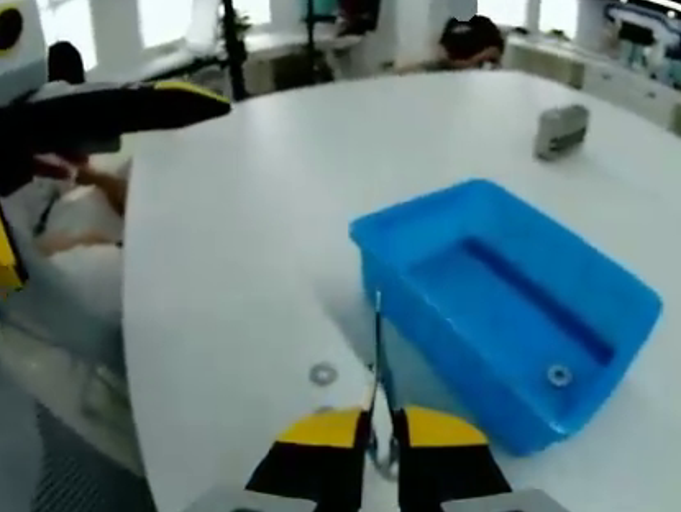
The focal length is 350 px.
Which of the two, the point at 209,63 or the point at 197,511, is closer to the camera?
the point at 197,511

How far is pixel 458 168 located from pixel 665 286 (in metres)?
0.264

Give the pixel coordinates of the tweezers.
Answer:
(378, 361)

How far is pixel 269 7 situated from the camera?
3.179m

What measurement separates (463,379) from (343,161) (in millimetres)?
304

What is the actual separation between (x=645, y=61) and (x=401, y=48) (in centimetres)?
345.9

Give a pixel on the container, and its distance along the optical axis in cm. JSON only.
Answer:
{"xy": [506, 306], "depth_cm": 21.6}

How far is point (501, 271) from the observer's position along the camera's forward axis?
0.239 meters

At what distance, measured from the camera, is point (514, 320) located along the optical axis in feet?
0.674

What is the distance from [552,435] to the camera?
0.106 m

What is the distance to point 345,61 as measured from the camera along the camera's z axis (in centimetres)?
204.4

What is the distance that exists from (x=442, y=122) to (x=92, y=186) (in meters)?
0.976

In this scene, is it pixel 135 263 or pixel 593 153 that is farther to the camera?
pixel 593 153

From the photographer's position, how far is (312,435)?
0.083 meters

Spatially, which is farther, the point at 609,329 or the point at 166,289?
the point at 166,289

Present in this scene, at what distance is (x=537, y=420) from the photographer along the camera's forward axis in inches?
4.45

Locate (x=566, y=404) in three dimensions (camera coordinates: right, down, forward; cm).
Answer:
(12.4, 8.7, 15.4)

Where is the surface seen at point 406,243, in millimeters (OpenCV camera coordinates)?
(45, -8, 239)

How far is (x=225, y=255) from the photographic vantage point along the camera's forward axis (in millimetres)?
280
